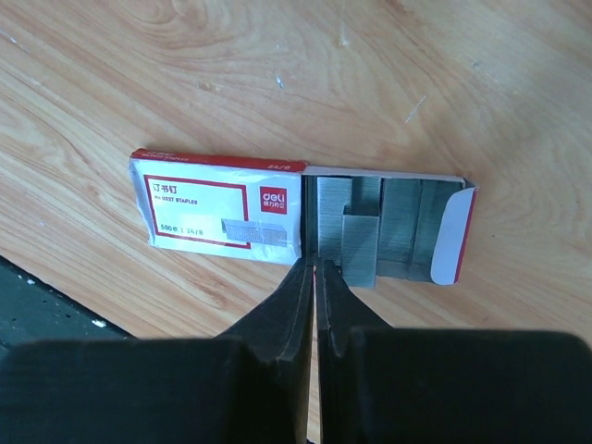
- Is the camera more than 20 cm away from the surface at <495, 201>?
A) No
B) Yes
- A
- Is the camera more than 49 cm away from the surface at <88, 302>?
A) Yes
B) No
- B
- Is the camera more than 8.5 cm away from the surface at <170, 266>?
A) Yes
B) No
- A
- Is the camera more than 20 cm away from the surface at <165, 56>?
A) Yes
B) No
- B
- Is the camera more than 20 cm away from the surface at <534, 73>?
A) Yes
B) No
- B
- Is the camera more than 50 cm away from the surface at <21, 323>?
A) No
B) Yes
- A
